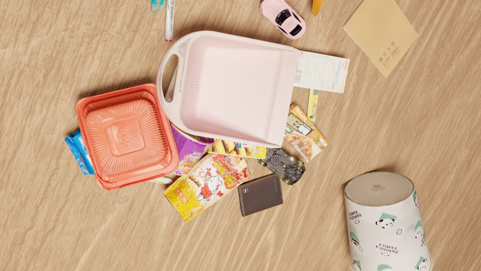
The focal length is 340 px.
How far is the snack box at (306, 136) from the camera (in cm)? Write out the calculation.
Endpoints: (290, 105), (324, 147)
Real size ≈ 14.1 cm
Size in pixels = sqrt((324 - 290)^2 + (147 - 105)^2) = 54 px
Distance = focal length * real size / size in pixels = 340 * 14.1 / 54 = 88.8 cm
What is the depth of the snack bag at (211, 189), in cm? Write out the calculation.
Endpoints: (172, 206), (243, 157)
Real size ≈ 20.6 cm
Size in pixels = sqrt((243 - 172)^2 + (206 - 157)^2) = 86 px
Distance = focal length * real size / size in pixels = 340 * 20.6 / 86 = 81.4 cm
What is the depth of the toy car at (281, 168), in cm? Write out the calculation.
Endpoints: (266, 150), (301, 177)
Real size ≈ 11.3 cm
Size in pixels = sqrt((301 - 266)^2 + (177 - 150)^2) = 44 px
Distance = focal length * real size / size in pixels = 340 * 11.3 / 44 = 87.3 cm
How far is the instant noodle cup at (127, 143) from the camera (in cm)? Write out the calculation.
Endpoints: (116, 90), (139, 182)
Real size ≈ 17.8 cm
Size in pixels = sqrt((139 - 116)^2 + (182 - 90)^2) = 95 px
Distance = focal length * real size / size in pixels = 340 * 17.8 / 95 = 63.7 cm
